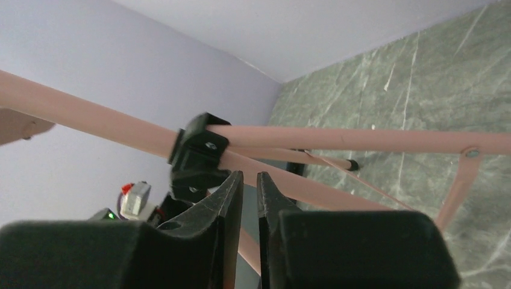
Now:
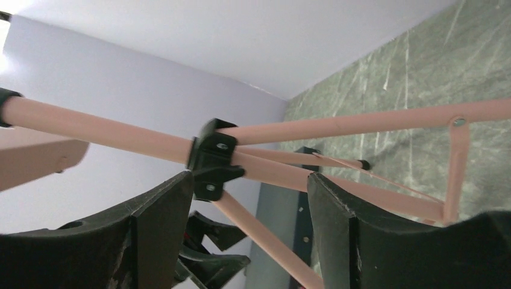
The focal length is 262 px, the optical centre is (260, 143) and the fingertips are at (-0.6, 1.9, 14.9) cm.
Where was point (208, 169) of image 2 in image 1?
[194, 172]
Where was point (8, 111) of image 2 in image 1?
out of view
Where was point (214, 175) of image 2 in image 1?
[199, 180]
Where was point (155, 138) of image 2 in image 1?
[136, 126]
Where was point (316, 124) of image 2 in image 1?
[320, 134]
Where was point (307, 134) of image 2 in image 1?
[308, 144]
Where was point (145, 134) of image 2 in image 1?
[125, 121]
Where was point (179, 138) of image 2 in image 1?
[163, 129]
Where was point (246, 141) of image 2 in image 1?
[239, 143]
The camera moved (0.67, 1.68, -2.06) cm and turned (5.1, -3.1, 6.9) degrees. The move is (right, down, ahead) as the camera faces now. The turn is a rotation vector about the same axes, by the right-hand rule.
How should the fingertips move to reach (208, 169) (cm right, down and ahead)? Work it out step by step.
Same point in image 1: (194, 172)
Lens distortion: small
With the camera's turn undone = (194, 172) rotated by (-5.1, 3.1, -6.9) degrees = (213, 202)
Parallax in y = 202 - 169 = 33 px
Pixels from centre = 202 - 143 = 59 px
Depth = (focal length · move down - pixels from centre · move ahead) / parallax = (262 · 1.68 - 59 · (-2.06)) / 33 = (440.16 - (-121.54)) / 33 = 561.7 / 33 = 17.0 cm
Right of the camera = (x - centre x) · depth / focal length = (208 - 260) · 17.0 / 262 = -3.4 cm
Down from the camera = (y - centre y) · depth / focal length = (169 - 143) · 17.0 / 262 = 1.7 cm
From the fingertips = (right, down, depth) - fingertips = (-3.4, 1.7, 17.0) - (-0.6, 1.9, 14.9) = (-2.8, -0.2, 2.1) cm
Would closing now pinch that exact spot? maybe
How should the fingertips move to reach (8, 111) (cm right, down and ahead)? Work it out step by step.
Same point in image 1: out of view, so can't triangulate
Depth ≈ 16.9 cm
Right of the camera = (x - centre x) · depth / focal length = (8 - 260) · 16.9 / 262 = -16.3 cm
Down from the camera = (y - centre y) · depth / focal length = (111 - 143) · 16.9 / 262 = -2.1 cm
From the fingertips = (right, down, depth) - fingertips = (-16.3, -2.1, 16.9) - (-0.6, 1.9, 14.9) = (-15.7, -4.0, 2.0) cm
Would closing now pinch that exact spot? no
